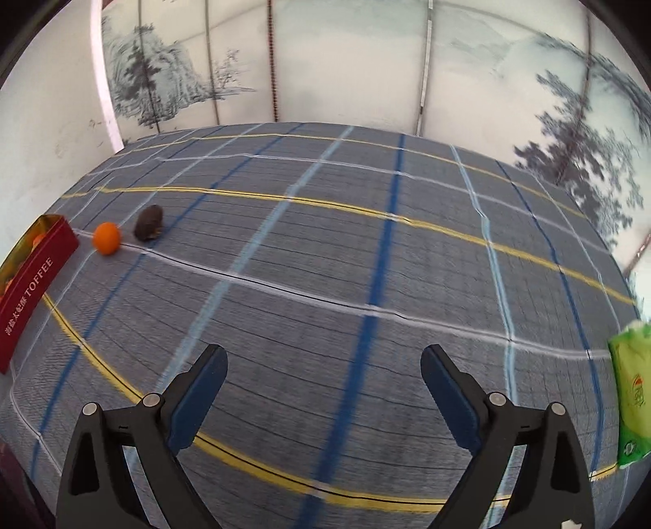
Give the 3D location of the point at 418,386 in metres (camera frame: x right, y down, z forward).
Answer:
(0.052, 0.061, 0.123)

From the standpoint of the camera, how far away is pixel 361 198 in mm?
248

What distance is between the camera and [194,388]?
0.073 m

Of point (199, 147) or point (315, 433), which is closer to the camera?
point (315, 433)

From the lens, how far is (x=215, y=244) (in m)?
0.202

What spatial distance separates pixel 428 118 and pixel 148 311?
82.9 cm

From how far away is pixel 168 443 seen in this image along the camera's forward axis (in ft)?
0.158

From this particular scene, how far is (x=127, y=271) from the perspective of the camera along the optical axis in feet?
0.594

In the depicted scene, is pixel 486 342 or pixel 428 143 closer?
pixel 486 342

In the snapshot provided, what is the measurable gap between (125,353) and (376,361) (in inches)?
6.71

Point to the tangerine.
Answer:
[107, 238]

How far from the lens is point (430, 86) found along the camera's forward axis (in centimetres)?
53.7

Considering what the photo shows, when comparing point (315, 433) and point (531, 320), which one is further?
point (531, 320)

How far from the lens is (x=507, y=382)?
0.386ft

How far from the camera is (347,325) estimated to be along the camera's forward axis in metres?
0.151

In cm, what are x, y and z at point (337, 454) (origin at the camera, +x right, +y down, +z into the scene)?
(0.6, 8.8, 10.1)

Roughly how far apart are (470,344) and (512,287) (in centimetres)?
7.9

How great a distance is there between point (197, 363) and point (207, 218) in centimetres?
18.4
